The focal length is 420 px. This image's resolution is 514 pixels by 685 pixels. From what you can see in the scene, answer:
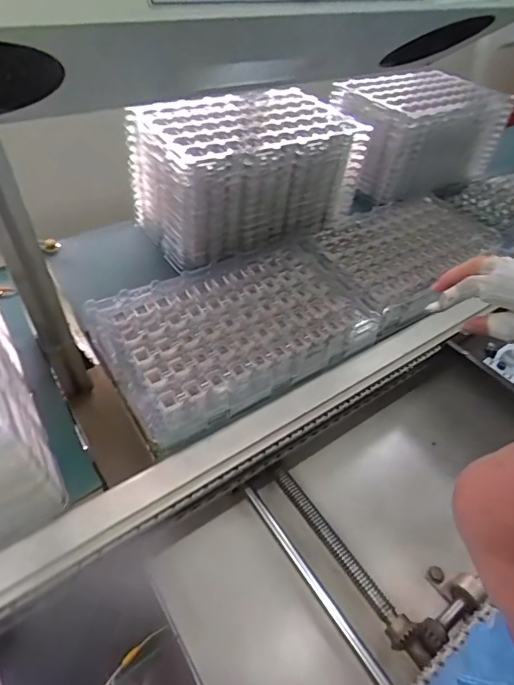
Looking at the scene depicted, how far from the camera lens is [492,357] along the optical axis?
1.932 feet

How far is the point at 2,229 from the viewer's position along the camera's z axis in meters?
0.436

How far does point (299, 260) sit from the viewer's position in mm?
627

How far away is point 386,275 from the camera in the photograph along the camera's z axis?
62.9 cm

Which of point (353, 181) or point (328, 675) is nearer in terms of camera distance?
point (328, 675)

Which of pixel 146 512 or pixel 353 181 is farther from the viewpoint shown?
pixel 353 181

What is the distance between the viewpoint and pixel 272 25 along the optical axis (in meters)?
0.291

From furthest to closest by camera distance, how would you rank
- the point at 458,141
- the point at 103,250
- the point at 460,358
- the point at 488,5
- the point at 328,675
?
the point at 458,141 > the point at 103,250 > the point at 460,358 > the point at 328,675 > the point at 488,5

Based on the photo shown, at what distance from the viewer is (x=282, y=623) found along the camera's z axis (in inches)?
18.37

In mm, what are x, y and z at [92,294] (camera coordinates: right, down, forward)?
(-263, -78, 667)

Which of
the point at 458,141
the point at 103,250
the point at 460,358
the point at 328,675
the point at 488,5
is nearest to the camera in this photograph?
the point at 488,5

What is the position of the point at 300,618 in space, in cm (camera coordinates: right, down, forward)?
(4.9, 31.3, 47.1)

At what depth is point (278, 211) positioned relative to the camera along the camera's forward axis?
2.210 ft

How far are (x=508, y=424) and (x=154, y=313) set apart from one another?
0.511 metres

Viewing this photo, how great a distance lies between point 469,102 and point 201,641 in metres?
0.991

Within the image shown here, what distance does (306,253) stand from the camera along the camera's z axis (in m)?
0.643

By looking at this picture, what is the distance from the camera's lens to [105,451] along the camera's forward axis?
0.622 meters

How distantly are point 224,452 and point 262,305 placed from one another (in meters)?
0.205

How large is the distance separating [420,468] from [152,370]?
407 mm

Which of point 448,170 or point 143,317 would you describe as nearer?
point 143,317

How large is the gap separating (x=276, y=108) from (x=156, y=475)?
1.980 feet

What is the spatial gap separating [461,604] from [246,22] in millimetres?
555

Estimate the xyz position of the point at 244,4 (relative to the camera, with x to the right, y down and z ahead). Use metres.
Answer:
(-0.008, -0.215, 0.264)
